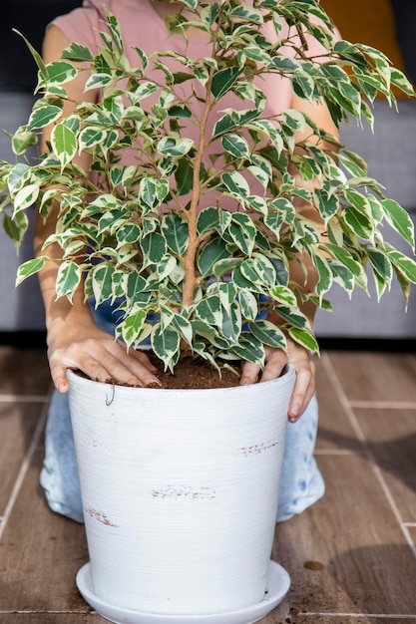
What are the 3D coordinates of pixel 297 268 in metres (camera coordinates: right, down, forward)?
(0.13, -0.06, 1.29)

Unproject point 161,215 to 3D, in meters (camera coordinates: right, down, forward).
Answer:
(-0.06, -0.11, 1.04)

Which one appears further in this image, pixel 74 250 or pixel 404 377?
pixel 404 377

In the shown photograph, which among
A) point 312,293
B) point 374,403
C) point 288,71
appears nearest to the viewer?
point 288,71

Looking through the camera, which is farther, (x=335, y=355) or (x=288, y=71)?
(x=335, y=355)

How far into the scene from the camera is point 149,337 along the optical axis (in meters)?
1.41

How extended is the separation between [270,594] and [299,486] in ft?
1.04

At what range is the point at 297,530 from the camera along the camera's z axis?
4.67 ft

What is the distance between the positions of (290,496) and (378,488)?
0.76 ft

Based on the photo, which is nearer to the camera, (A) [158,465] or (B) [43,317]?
(A) [158,465]

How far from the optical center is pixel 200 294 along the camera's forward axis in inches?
42.0

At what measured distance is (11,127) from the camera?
224cm

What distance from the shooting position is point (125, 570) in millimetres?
1061

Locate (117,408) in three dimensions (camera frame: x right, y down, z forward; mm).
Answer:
(-101, 107, 986)

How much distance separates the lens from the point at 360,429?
6.24ft

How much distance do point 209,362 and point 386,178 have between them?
4.21 feet

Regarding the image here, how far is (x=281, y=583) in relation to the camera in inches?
46.8

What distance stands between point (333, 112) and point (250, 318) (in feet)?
0.84

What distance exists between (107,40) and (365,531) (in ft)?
2.86

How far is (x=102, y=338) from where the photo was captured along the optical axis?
1.09 m

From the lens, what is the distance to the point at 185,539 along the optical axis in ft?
3.36

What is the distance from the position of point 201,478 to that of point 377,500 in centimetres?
63

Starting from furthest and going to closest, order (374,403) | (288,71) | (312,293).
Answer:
1. (374,403)
2. (312,293)
3. (288,71)
